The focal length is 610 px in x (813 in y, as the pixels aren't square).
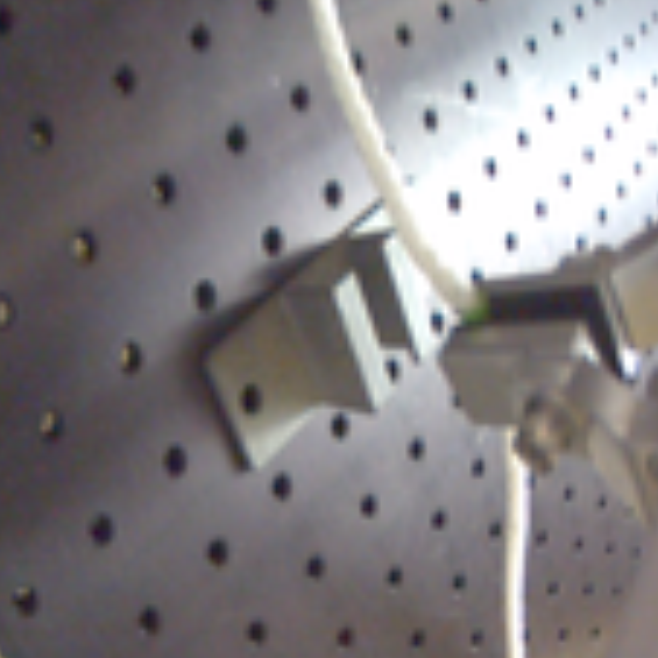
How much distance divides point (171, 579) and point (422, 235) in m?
0.099

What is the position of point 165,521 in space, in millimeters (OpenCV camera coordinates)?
(-45, 40, 162)

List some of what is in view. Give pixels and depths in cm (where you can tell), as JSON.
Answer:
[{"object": "cable", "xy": [387, 177]}, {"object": "small grey fixture", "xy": [305, 363], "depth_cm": 18.2}]

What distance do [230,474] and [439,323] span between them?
91 mm

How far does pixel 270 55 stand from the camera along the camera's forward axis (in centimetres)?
17.6

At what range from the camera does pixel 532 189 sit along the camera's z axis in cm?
24.9

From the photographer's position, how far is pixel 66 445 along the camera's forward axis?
14.6 centimetres

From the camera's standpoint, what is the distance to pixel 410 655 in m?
0.217

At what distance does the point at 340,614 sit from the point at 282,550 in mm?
31

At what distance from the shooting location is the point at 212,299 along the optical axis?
17.1 cm

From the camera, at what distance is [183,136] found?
0.162 metres

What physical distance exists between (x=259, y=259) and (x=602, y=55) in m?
0.212

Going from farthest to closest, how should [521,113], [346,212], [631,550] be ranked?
1. [631,550]
2. [521,113]
3. [346,212]

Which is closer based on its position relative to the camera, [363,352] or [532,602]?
[363,352]

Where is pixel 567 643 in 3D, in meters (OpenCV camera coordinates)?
(0.122, 0.121, 0.282)

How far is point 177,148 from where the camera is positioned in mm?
161

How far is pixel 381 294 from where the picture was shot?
0.177 meters

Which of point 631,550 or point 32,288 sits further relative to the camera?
point 631,550
